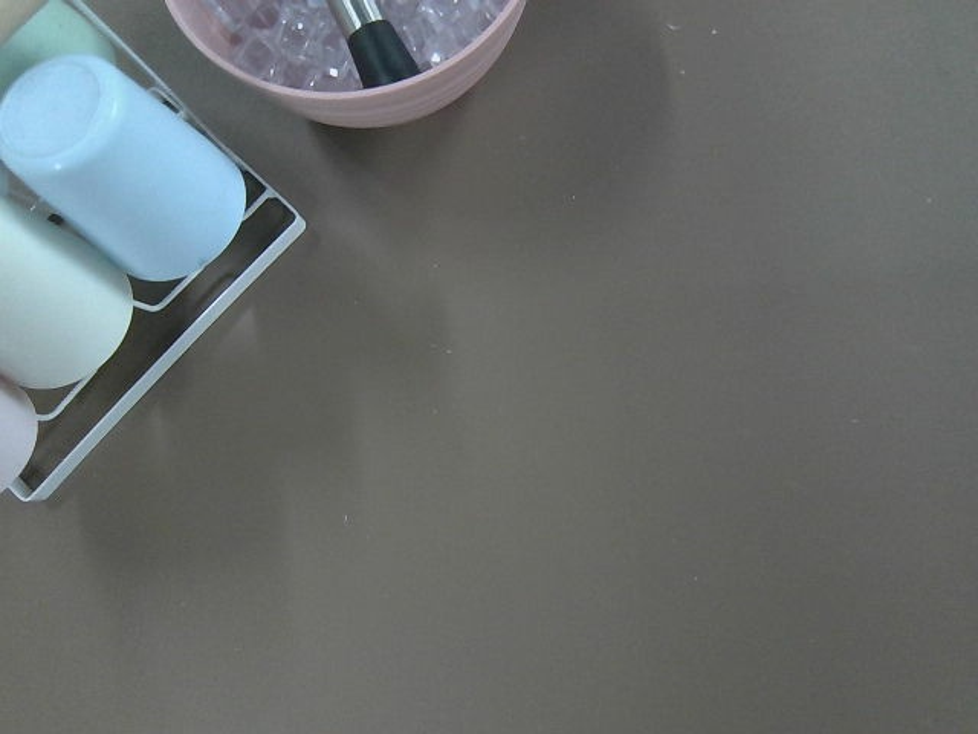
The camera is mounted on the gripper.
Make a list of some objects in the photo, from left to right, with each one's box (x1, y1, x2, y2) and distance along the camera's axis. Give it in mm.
light blue plastic cup: [0, 55, 246, 281]; 291 mm
pale pink cup: [0, 378, 38, 492]; 333 mm
white wire rack: [6, 0, 306, 502]; 415 mm
pink bowl: [165, 0, 526, 127]; 353 mm
black makeup brush: [325, 0, 420, 87]; 350 mm

